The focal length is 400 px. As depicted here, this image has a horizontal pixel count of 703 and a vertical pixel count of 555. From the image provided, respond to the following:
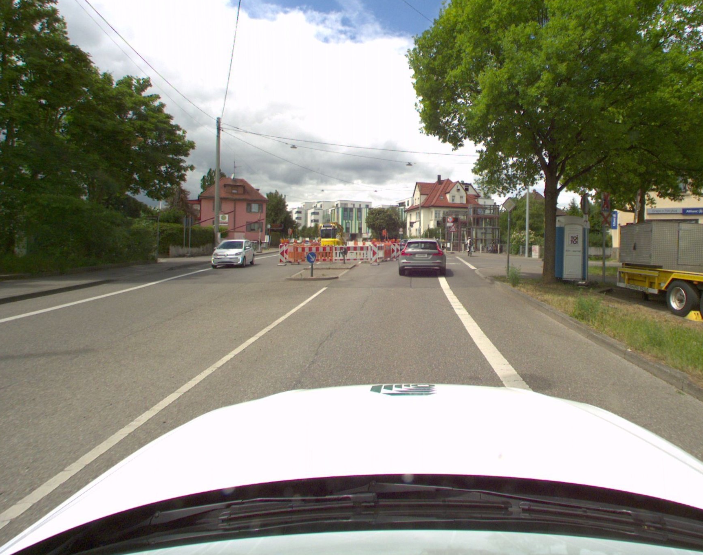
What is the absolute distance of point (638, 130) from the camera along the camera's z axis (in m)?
11.1

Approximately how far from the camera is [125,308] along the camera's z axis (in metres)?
9.70

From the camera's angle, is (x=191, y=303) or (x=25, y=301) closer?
(x=191, y=303)

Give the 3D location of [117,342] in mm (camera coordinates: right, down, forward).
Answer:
(-3396, 910, 6473)

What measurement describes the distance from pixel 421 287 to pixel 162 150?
18.0 meters

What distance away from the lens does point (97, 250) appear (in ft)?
70.9

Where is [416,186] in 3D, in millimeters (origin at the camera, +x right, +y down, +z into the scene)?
(13172, -17686, 75293)

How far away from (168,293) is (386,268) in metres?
10.0

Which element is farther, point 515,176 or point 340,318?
point 515,176

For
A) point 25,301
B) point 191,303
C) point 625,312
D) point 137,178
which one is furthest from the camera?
point 137,178

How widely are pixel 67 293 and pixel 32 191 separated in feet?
20.3

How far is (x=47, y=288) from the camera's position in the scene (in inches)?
494

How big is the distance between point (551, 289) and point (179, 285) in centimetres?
1172

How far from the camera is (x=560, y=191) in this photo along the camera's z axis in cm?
1167

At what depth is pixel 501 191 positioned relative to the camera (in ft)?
48.7

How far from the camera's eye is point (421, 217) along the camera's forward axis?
71.4m

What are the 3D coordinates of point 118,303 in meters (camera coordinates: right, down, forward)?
(-5.52, 0.55, 10.41)

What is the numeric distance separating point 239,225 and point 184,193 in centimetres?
2546

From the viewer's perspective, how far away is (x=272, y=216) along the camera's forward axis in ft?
258

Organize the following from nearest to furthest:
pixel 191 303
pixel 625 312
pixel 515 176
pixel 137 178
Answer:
pixel 625 312
pixel 191 303
pixel 515 176
pixel 137 178

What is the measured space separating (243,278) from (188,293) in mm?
3854

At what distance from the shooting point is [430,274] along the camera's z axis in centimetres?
1567

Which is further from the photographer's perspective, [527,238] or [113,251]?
[527,238]
